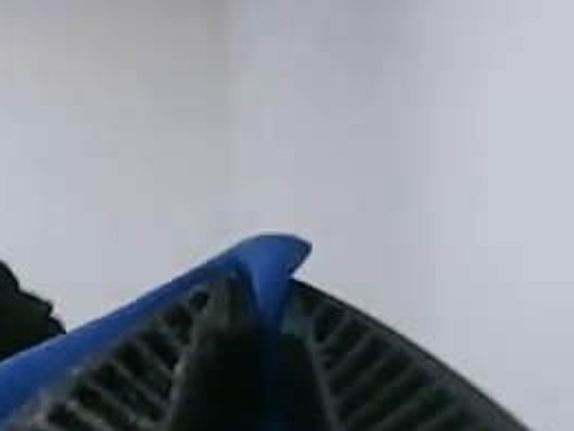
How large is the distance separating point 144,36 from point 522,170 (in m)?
0.648

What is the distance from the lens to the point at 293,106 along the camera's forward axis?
1072 millimetres

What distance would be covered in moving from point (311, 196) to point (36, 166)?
13.93 inches

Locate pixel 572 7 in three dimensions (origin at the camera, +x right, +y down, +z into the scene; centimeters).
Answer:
(17.3, -12.5, 58.9)

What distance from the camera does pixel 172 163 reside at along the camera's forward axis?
119.5 centimetres

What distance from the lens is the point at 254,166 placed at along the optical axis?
107.9 cm

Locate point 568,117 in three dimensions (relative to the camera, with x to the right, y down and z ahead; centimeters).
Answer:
(17.3, -6.0, 60.2)

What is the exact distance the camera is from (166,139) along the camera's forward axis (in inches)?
47.10

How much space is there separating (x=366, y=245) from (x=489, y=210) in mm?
316

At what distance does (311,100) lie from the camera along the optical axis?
3.506 ft

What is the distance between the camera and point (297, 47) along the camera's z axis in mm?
1074

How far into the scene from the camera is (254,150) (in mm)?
1079

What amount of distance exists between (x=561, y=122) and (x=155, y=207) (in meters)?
0.671

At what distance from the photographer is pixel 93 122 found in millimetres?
1201

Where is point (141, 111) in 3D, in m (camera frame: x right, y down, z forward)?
(-0.174, -0.125, 1.198)

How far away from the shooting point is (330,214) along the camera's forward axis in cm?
105.9
